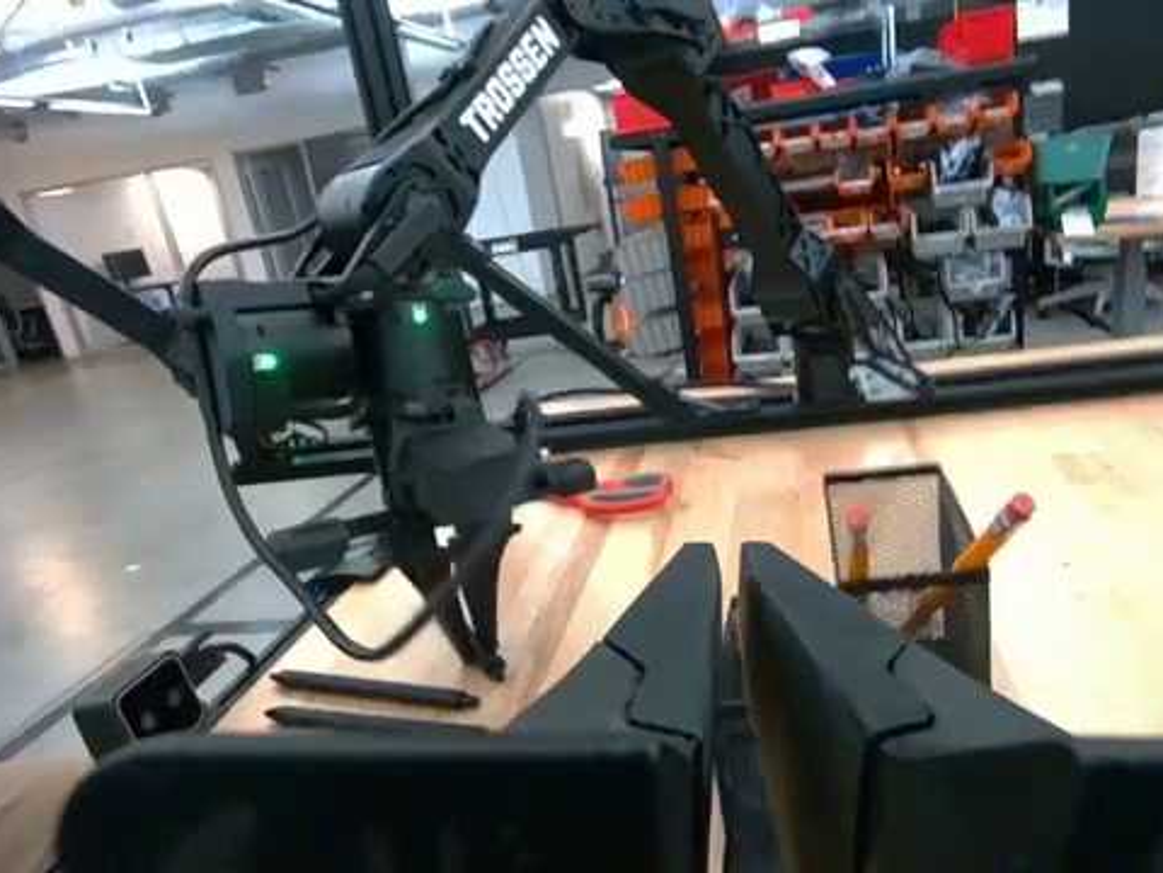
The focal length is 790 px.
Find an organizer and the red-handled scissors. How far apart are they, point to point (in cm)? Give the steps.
Organizer: pixel (921, 532), depth ~ 34.8 cm
Red-handled scissors: pixel (631, 495), depth ~ 62.2 cm
Gap across the image ~ 13.5 cm
Depth gap = 62.2 - 34.8 = 27.4 cm
Total distance = sqrt(gap across the image**2 + depth gap**2) = sqrt(13.5**2 + 27.4**2) = 30.5 cm
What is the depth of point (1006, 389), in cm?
69.1
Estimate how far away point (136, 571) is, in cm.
271.5
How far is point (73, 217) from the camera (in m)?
4.487
